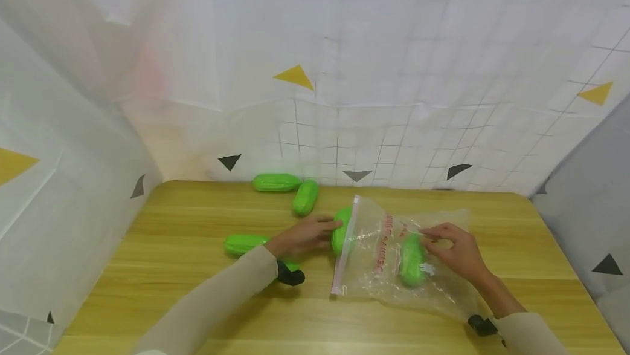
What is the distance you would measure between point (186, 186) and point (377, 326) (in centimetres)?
59.3

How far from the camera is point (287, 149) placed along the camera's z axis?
0.69 metres

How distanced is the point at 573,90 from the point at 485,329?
512 millimetres

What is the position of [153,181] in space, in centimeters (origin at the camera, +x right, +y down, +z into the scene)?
(-41.0, 1.3, 76.2)

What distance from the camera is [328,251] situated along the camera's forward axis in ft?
2.02

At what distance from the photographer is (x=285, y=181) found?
0.75m

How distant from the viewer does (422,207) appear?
2.255 ft

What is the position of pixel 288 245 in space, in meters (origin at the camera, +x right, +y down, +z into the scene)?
(-0.048, 0.139, 0.527)

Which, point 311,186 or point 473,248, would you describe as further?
point 311,186

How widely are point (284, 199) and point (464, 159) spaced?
46.9 cm

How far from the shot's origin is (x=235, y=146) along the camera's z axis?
0.69 meters

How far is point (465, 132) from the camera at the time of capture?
24.75 inches

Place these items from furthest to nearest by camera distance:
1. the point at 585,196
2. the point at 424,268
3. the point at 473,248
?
1. the point at 585,196
2. the point at 424,268
3. the point at 473,248

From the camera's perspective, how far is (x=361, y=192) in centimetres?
76.5

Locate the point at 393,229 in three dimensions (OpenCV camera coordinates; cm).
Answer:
(16.3, 11.9, 58.1)

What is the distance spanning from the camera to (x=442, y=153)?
678mm

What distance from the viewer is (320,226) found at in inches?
22.23

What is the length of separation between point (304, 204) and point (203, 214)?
25.7cm

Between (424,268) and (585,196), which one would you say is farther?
(585,196)

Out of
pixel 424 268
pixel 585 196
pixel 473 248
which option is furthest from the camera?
pixel 585 196

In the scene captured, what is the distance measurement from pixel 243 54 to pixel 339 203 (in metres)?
0.43

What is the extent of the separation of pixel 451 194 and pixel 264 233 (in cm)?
50.9

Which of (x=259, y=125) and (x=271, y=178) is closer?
(x=259, y=125)
